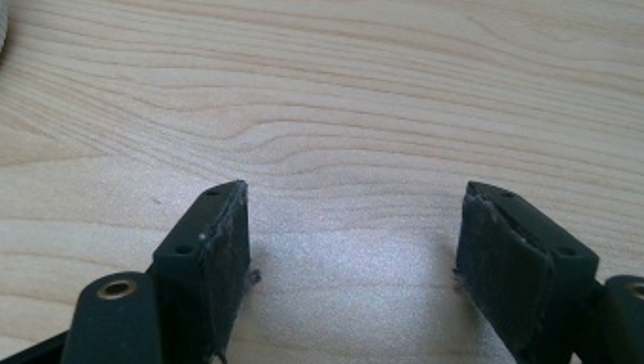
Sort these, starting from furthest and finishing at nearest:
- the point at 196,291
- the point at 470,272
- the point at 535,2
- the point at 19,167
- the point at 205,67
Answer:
the point at 535,2
the point at 205,67
the point at 19,167
the point at 470,272
the point at 196,291

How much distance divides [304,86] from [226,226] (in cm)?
7.8

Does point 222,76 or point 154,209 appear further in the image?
point 222,76

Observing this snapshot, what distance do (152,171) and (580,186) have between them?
12.6 cm

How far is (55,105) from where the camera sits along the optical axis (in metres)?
0.135

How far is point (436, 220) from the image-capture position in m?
0.114

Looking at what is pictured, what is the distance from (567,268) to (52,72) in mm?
161

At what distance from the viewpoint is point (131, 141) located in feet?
0.417

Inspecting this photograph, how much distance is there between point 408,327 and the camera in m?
0.099

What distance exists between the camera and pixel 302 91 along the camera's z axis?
138 millimetres

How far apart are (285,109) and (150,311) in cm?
9.0

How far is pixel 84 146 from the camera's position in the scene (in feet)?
0.414

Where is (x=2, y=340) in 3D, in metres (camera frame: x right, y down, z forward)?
(-0.077, 0.038, 0.096)

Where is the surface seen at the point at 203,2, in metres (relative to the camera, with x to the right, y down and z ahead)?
(-0.046, -0.069, 0.162)

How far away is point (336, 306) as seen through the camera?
0.102 m

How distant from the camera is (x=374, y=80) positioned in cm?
14.1

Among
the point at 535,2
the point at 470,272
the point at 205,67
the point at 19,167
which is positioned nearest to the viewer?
the point at 470,272

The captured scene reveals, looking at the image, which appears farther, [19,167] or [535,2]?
[535,2]

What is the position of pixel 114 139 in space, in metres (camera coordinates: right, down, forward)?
(-0.064, -0.013, 0.128)

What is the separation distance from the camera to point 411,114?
0.440 ft

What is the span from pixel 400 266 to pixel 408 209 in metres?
0.017

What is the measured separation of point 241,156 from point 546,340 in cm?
9.1
